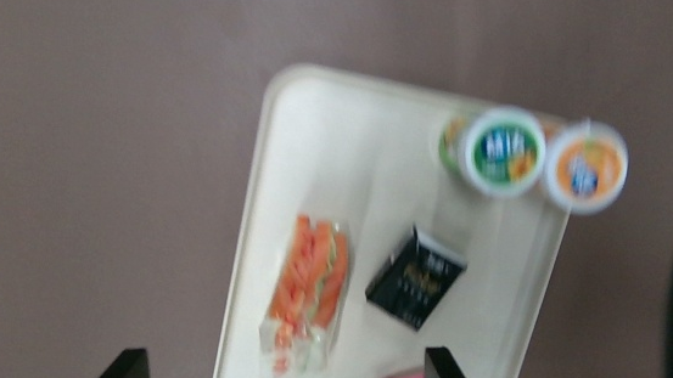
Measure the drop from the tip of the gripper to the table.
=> I'd estimate 24.6 centimeters.
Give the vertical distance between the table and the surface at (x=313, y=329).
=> It's 7.7 centimeters up.
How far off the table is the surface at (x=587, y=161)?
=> It's 8.5 centimeters up.
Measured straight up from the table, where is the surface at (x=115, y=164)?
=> Its height is 0.0 centimeters.
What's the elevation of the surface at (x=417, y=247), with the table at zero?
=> It's 2.8 centimeters up.
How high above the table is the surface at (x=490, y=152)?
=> It's 8.4 centimeters up.
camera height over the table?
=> The camera is at 38.9 centimeters.
